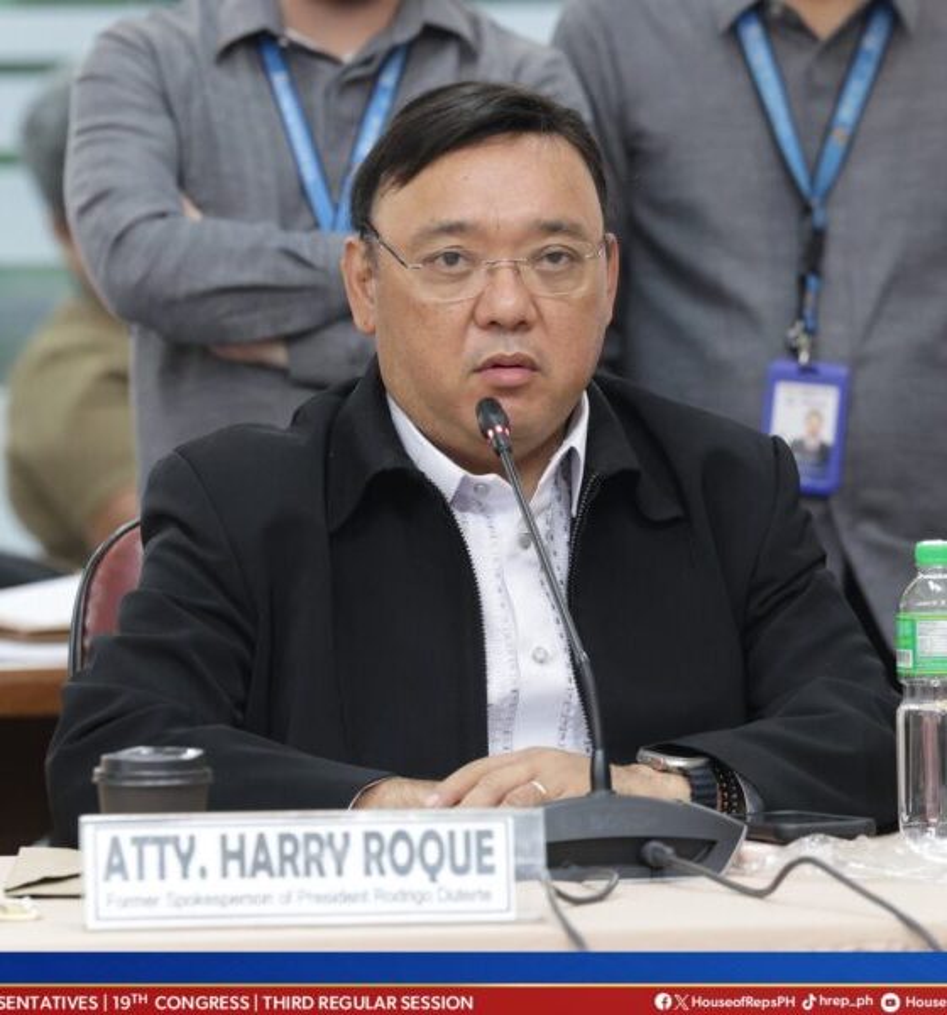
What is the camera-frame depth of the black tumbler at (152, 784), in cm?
381.2
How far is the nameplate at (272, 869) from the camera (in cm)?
334.4
